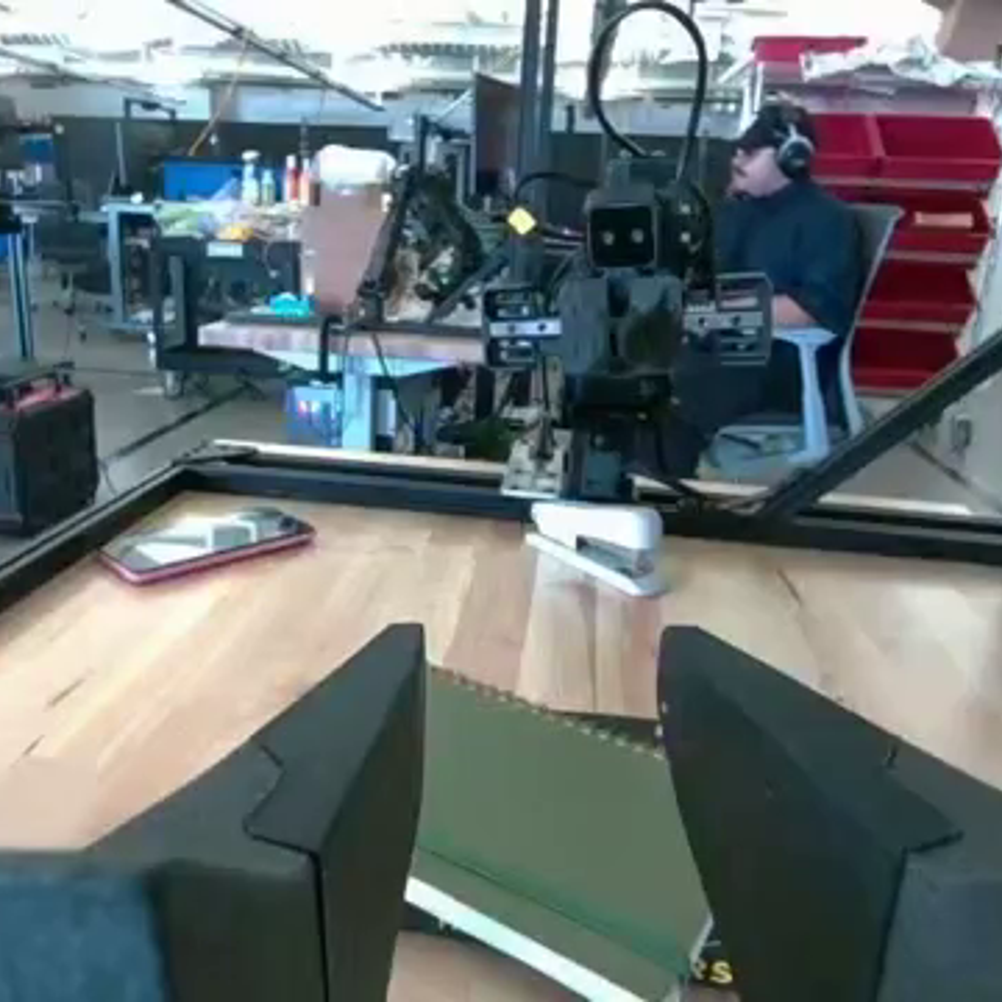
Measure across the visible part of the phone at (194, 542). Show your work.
Actual size ~ 15.4 cm
Edge pixels: (109, 564), (296, 518)
Apparent size = sqrt((296 - 109)**2 + (564 - 518)**2) = 193 px
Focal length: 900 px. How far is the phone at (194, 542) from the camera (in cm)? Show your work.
Depth = focal length * actual size / apparent size = 900 * 15.4 / 193 = 71.8 cm
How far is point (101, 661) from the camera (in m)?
0.51
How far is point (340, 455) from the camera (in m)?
0.89
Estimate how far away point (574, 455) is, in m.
0.76
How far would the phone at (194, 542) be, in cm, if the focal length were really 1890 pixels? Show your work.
Depth = focal length * actual size / apparent size = 1890 * 15.4 / 193 = 150.8 cm
